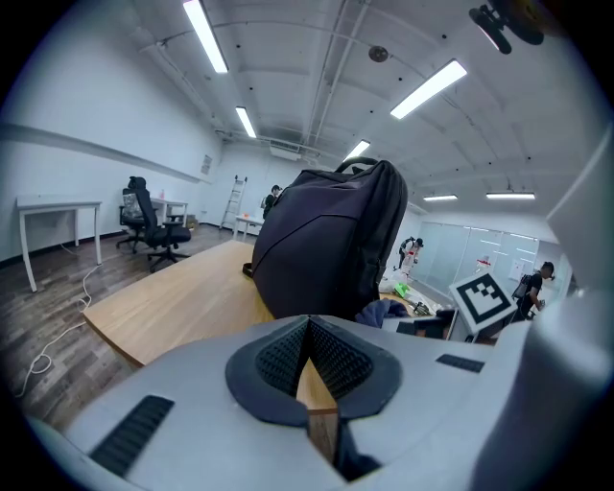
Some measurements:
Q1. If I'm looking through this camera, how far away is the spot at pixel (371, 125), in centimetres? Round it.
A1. Approximately 273 centimetres.

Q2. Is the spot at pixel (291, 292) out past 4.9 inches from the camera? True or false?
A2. True.

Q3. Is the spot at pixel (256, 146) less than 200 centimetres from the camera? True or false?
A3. False.

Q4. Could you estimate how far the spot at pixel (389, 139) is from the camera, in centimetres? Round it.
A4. It's roughly 302 centimetres from the lens.

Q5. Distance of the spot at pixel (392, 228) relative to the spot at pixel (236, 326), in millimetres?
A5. Somewhere around 343 millimetres.

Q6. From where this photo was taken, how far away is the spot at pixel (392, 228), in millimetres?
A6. That's 224 millimetres.

